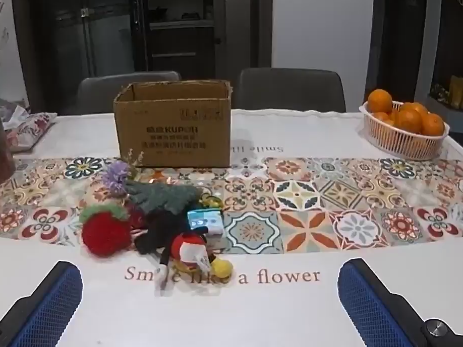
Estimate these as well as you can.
Find the true width of the cardboard box at pixel (177,124). -> 22.9 cm
How far into the scene is the woven basket at pixel (393,140), counting from the camera? -> 66.8 cm
Tell me the distance from the camera to the cardboard box at pixel (177,124). -> 60.2 cm
For this image, determine the depth of the patterned cloth. -> 54.5 cm
I want to know how far the woven basket at pixel (393,140) is from the cardboard box at pixel (177,124). -> 52.1 cm
